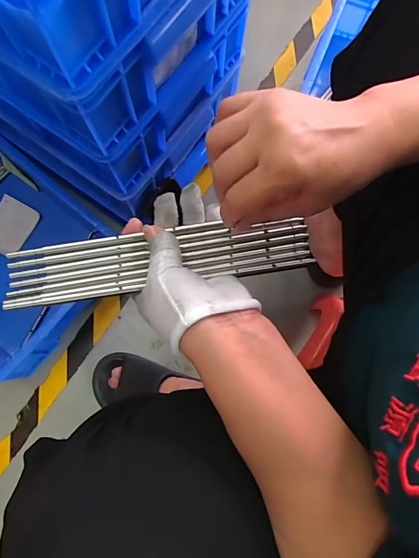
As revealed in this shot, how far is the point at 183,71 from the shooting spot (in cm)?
45.3

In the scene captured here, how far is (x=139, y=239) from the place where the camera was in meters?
0.307

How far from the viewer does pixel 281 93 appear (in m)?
0.253

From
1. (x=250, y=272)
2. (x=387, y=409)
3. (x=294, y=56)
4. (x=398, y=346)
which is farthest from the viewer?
(x=294, y=56)

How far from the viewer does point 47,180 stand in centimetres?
62.6

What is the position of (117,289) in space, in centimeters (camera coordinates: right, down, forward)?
(-7.4, 0.9, 28.8)

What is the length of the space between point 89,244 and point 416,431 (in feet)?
0.840

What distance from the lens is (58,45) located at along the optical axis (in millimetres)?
270

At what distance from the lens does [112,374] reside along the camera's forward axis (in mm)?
604

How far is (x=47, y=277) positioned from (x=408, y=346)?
26.2cm

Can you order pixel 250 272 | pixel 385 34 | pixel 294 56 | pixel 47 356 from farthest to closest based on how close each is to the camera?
pixel 294 56 > pixel 47 356 > pixel 385 34 > pixel 250 272

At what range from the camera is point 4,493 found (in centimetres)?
60.8

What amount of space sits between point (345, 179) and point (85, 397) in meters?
0.575

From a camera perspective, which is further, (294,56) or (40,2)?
(294,56)

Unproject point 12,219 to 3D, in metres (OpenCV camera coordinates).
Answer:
(-0.383, -0.116, 0.698)

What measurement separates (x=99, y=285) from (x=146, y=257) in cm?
4.5

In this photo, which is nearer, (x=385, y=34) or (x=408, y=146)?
(x=408, y=146)

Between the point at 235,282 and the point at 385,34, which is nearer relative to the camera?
the point at 235,282

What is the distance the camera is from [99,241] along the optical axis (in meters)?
0.302

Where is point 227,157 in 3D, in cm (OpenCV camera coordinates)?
(1.2, -8.5, 25.5)

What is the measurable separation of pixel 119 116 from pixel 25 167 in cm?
32.8

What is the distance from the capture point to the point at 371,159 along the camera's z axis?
0.238 m

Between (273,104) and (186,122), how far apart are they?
0.324m
